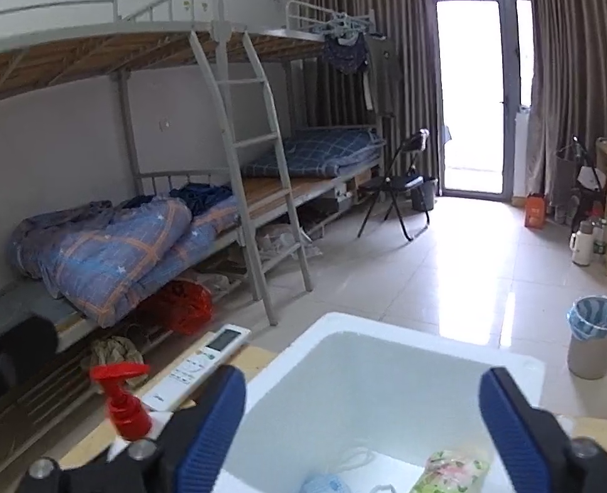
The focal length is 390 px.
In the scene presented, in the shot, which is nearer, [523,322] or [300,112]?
[523,322]

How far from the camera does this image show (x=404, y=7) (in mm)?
2923

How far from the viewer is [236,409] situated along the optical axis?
10.6 cm

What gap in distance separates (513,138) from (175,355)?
10.363 ft

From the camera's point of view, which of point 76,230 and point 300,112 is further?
point 300,112

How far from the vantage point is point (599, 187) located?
79.70 inches

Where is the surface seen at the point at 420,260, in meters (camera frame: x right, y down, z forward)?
(0.735, 0.087, 2.356)

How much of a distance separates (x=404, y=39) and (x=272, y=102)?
1950 millimetres

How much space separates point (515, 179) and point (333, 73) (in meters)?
2.032

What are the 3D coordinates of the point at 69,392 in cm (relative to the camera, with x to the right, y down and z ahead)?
(-106.8, 61.6, 139.6)

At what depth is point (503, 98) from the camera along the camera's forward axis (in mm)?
2914

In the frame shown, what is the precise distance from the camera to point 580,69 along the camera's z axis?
2.294 m

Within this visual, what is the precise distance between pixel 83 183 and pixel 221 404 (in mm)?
2486

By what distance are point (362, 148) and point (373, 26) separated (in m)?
1.192

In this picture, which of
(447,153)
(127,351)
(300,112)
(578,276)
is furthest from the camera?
(300,112)

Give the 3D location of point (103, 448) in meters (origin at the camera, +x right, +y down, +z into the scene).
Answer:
(-0.254, 0.236, 0.376)

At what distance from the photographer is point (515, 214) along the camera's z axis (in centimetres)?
293.6

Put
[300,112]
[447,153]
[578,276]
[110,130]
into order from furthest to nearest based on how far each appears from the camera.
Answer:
[300,112]
[447,153]
[110,130]
[578,276]

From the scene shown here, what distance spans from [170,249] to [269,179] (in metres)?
1.410

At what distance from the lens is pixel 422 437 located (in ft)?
0.893

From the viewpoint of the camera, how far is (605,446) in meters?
0.264

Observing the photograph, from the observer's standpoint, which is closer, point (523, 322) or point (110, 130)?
point (523, 322)

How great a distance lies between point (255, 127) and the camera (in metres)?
3.389
